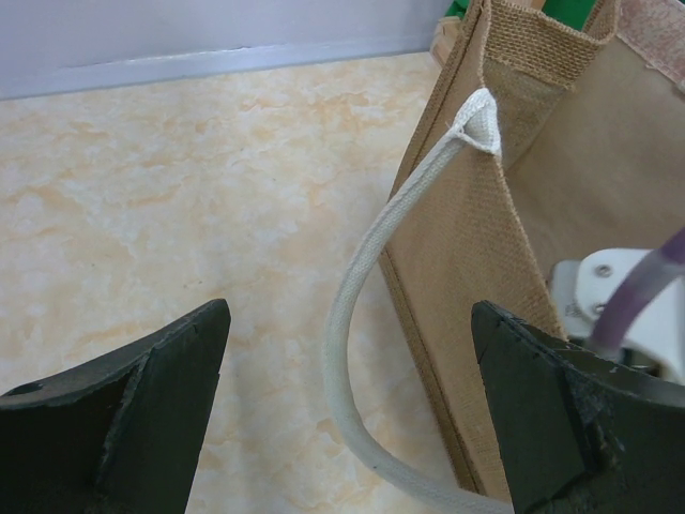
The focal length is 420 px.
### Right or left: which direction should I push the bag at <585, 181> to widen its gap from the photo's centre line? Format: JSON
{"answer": "right"}

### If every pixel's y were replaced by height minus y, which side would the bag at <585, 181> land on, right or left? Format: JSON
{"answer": "right"}

